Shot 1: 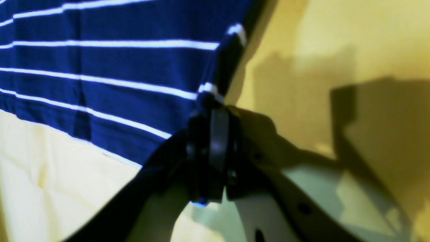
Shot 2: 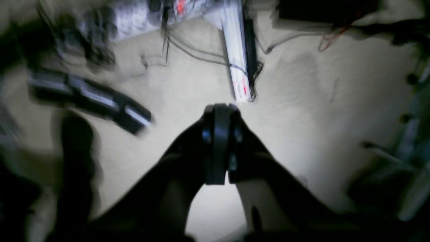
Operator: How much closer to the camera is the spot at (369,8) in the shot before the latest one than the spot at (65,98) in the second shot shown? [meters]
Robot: 0.552 m
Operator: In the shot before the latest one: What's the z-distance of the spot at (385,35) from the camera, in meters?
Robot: About 0.085 m
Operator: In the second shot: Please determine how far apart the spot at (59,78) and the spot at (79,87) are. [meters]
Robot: About 0.065 m
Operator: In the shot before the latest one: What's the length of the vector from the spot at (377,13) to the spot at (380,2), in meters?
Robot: About 0.004 m
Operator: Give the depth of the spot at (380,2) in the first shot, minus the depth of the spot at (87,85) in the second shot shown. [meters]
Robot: -0.559 m
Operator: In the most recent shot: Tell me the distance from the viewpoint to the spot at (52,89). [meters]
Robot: About 0.613 m
